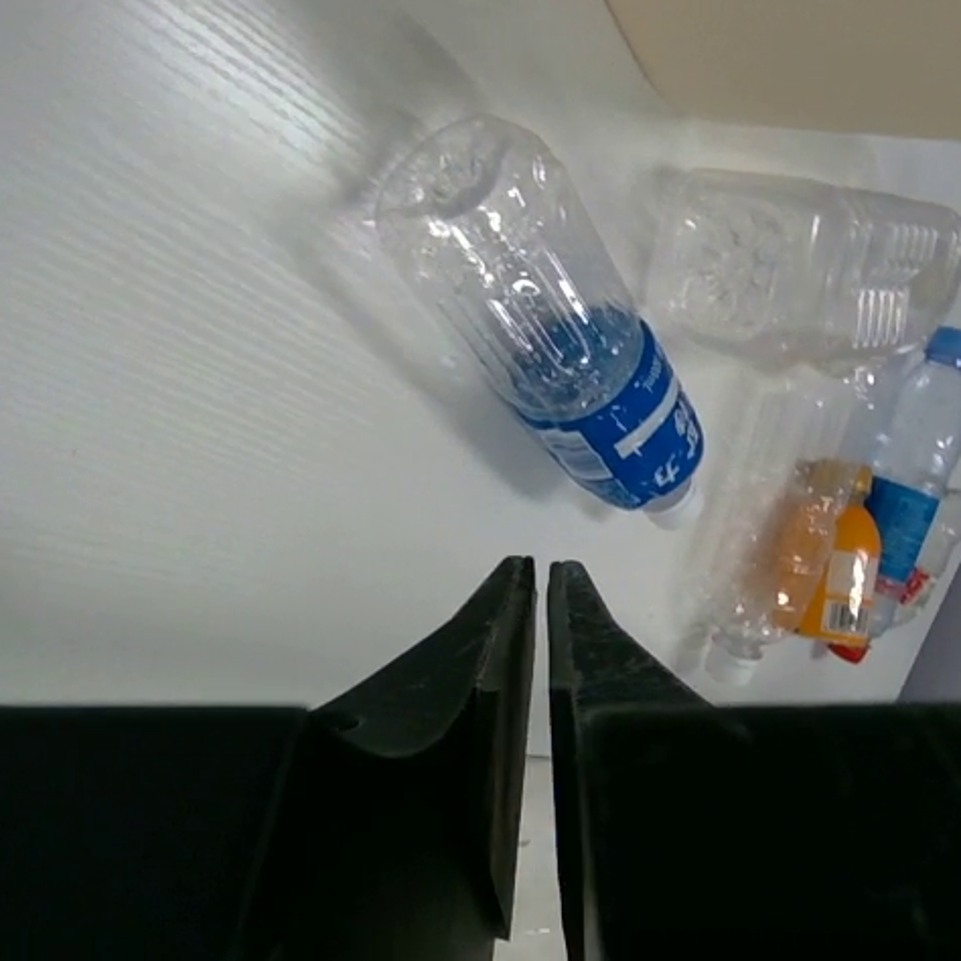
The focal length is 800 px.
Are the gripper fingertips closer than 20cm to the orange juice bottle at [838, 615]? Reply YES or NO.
NO.
